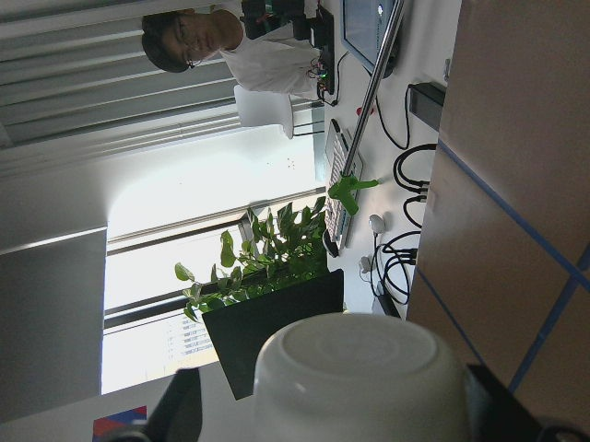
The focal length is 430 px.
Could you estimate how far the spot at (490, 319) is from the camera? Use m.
0.532m
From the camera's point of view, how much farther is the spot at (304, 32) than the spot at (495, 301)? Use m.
0.534m
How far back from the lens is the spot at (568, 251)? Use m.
0.385m
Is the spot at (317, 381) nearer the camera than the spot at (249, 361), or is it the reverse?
The spot at (317, 381)
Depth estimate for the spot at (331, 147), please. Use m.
1.236m
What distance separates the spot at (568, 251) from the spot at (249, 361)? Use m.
0.832m
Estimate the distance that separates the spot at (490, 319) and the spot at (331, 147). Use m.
0.792m
